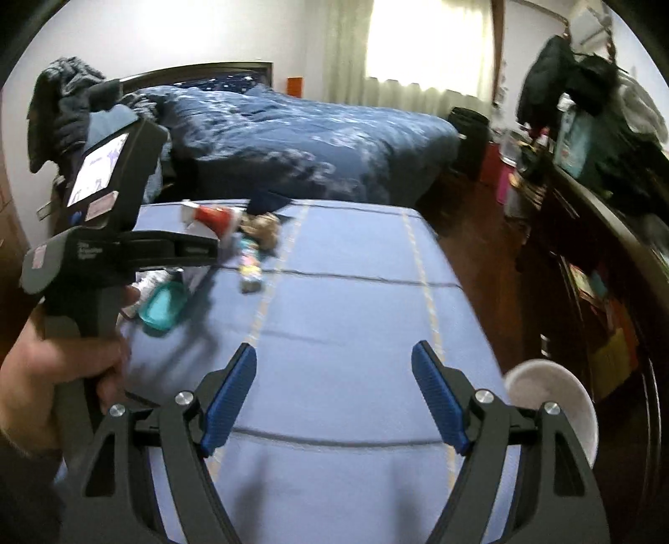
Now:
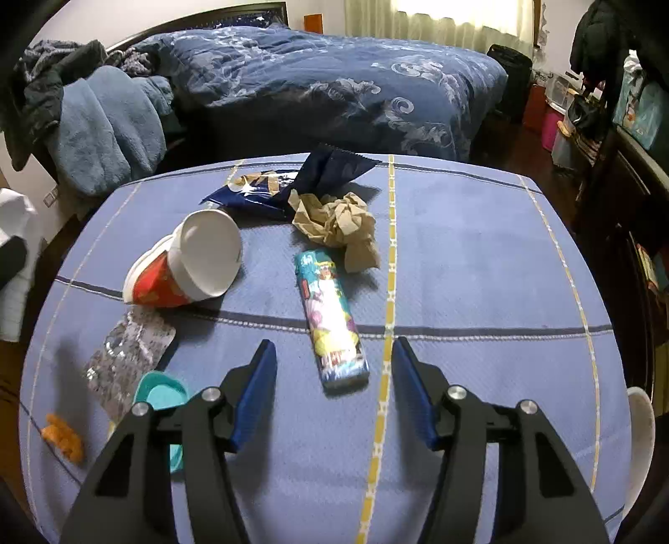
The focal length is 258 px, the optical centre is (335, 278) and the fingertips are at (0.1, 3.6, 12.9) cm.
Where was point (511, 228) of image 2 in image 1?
[376, 235]
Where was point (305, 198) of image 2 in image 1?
[248, 216]
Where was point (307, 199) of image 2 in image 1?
[249, 216]
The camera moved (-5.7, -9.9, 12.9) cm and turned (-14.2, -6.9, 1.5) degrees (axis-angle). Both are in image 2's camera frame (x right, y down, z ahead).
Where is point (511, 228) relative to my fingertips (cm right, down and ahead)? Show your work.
Same point in image 1: (376, 235)
Lens distortion: too large to triangulate
Estimated depth ≈ 17.6 cm
Right of the camera ≈ 14.7 cm
Down from the camera ≈ -4.2 cm
From the fingertips = (right, down, depth) - fingertips = (14.7, -4.2, 17.6) - (0.1, 3.6, 12.9) = (14.6, -7.8, 4.7) cm
Between the fingers? no
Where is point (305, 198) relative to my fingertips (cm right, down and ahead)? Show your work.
Same point in image 1: (248, 216)
Lens distortion: too large to triangulate
Estimated depth ≈ 16.0 cm
Right of the camera ≈ -2.0 cm
Down from the camera ≈ -5.2 cm
From the fingertips = (right, down, depth) - fingertips = (-2.0, -5.2, 16.0) - (0.1, 3.6, 12.9) = (-2.1, -8.8, 3.1) cm
Between the fingers? no
